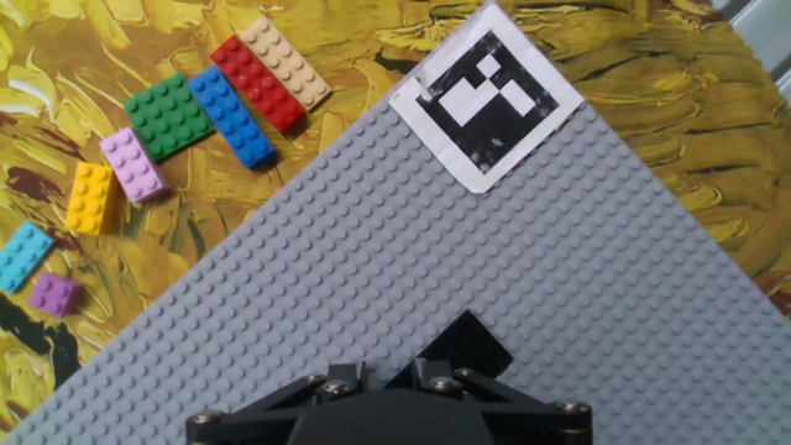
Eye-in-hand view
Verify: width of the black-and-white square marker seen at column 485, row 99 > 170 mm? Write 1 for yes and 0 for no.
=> 0
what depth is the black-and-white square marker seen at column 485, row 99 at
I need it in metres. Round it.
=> 0.27 m or so.
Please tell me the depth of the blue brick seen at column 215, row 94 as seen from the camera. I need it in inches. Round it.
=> The blue brick seen at column 215, row 94 sits about 10 in away.
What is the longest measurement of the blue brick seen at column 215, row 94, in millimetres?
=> Somewhere around 51 mm.
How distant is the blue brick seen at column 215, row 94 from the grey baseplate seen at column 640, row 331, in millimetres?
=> ~234 mm
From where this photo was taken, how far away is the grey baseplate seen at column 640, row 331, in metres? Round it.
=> Approximately 0.27 m.
